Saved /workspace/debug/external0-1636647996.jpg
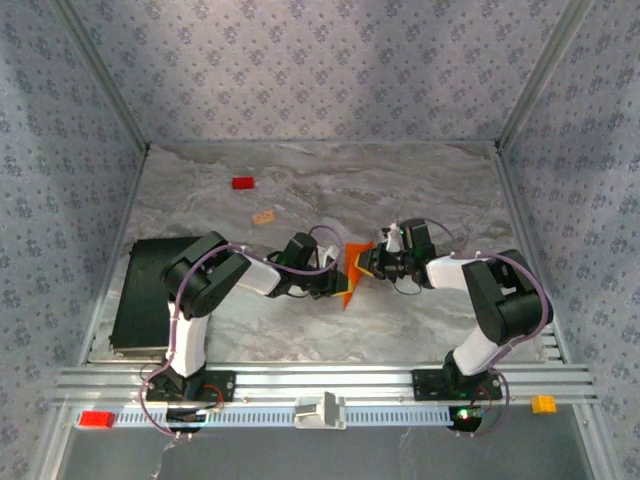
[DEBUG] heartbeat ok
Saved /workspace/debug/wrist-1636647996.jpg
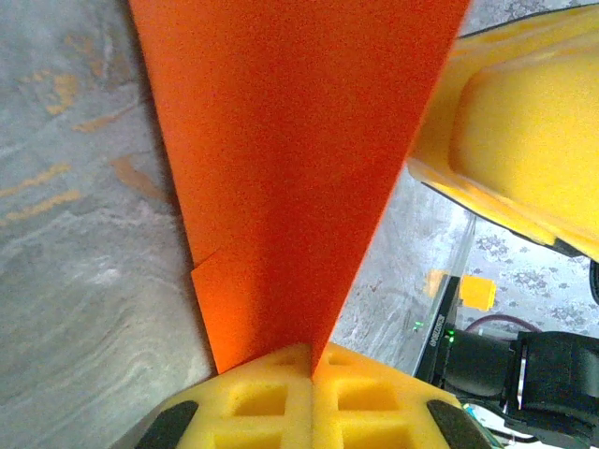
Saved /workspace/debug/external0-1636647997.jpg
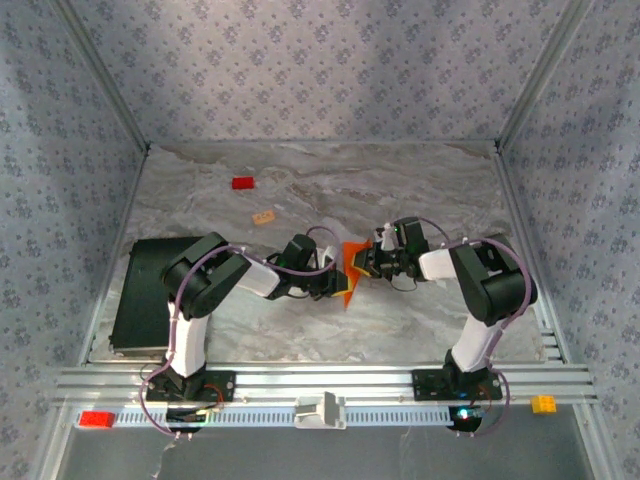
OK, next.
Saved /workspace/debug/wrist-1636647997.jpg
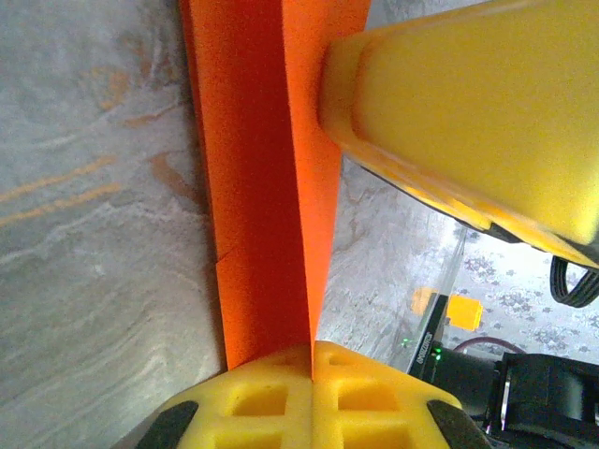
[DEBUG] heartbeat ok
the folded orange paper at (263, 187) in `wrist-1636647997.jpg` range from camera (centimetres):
6.4
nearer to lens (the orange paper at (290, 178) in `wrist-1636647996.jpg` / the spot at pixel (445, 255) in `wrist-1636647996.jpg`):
orange paper at (290, 178) in `wrist-1636647996.jpg`
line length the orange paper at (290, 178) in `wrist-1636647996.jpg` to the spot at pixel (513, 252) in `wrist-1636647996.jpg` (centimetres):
66.5
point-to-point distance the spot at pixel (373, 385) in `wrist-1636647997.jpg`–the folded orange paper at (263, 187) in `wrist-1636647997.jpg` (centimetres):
4.3
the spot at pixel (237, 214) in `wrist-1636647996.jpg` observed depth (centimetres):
6.3
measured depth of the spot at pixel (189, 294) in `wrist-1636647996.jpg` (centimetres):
6.7
